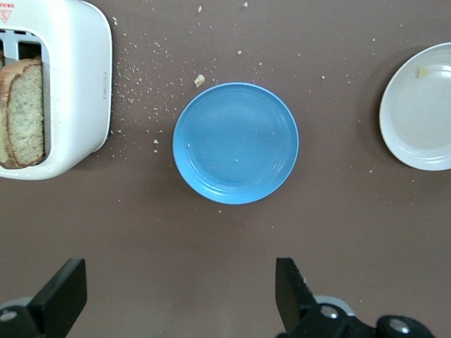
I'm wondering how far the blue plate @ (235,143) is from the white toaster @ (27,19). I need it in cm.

roughly 33.1 cm

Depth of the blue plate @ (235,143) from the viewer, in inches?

roughly 20.7 in

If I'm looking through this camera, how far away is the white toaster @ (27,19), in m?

roughly 0.334 m

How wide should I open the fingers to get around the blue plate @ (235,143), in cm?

roughly 19.6 cm

